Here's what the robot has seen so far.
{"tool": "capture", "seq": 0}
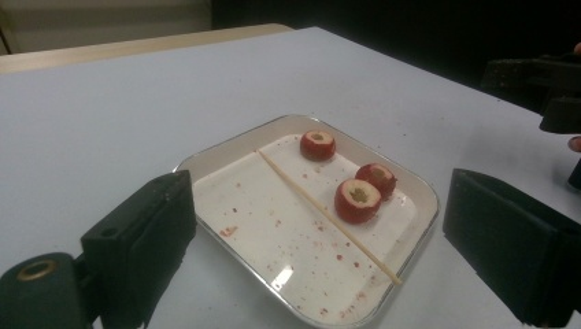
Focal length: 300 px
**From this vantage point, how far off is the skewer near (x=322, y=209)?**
I'd estimate 0.208 m.

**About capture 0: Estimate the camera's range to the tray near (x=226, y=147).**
That's 0.228 m.

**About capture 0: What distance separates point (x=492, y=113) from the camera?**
It's roughly 0.404 m from the lens.

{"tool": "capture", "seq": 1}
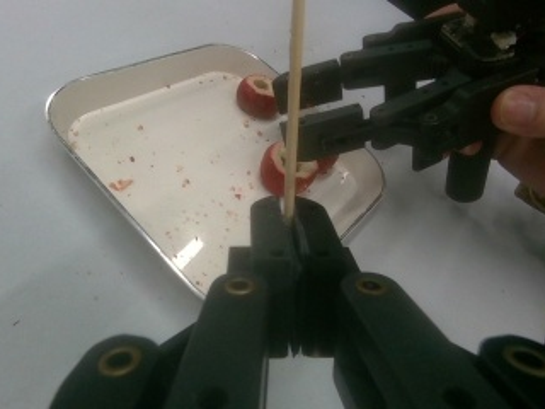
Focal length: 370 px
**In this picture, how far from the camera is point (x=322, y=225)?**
0.093 m, roughly.

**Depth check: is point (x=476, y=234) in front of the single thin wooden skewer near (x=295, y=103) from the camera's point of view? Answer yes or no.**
no

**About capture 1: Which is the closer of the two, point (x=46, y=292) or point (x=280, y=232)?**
Point (x=280, y=232).

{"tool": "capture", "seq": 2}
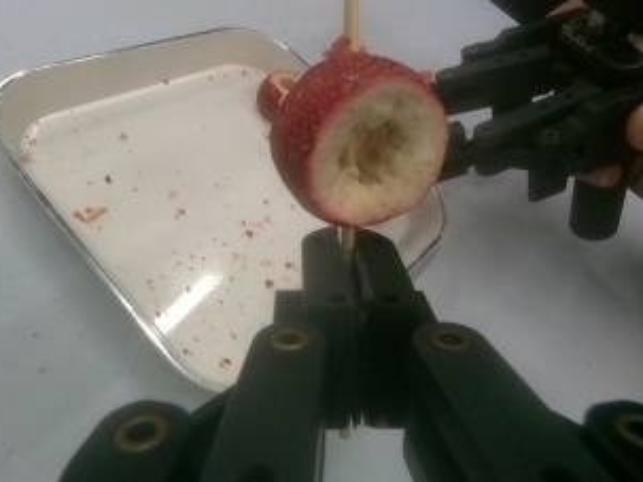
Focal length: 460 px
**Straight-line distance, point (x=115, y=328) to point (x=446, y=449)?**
About 0.119 m, straight-line.

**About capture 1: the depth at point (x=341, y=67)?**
Looks like 0.217 m.

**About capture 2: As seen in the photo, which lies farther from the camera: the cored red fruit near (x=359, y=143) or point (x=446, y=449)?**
My answer is the cored red fruit near (x=359, y=143).

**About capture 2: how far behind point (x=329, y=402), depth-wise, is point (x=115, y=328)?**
0.069 m behind.

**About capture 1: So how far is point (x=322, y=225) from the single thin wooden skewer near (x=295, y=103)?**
Roughly 0.030 m.

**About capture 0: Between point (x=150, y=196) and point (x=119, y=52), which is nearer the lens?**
Point (x=150, y=196) is nearer.

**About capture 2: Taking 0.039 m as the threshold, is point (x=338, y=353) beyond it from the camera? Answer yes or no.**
yes

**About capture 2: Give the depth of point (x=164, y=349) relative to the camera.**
I'd estimate 0.131 m.

